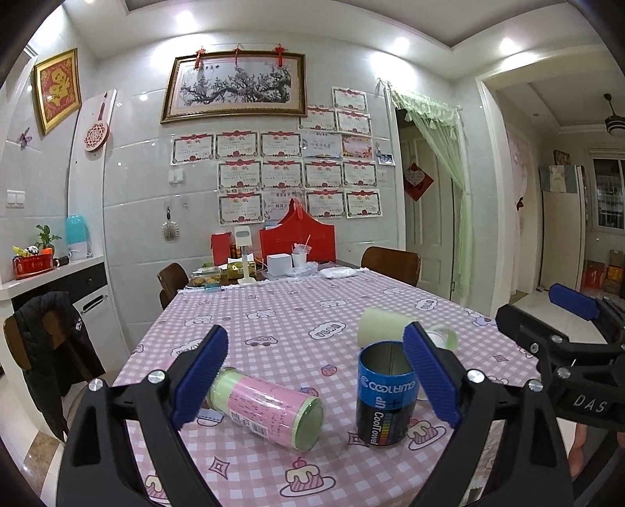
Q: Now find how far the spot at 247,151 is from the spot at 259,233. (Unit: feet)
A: ~1.7 feet
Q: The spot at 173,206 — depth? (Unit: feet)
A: ~4.1 feet
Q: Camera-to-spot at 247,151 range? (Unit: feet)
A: ~4.4 feet
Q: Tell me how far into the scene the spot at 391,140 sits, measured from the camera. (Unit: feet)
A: ~5.3 feet
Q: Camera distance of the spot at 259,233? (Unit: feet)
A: ~4.3 feet
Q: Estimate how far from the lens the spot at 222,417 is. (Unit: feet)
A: ~0.8 feet
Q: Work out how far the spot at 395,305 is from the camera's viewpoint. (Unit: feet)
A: ~2.1 feet
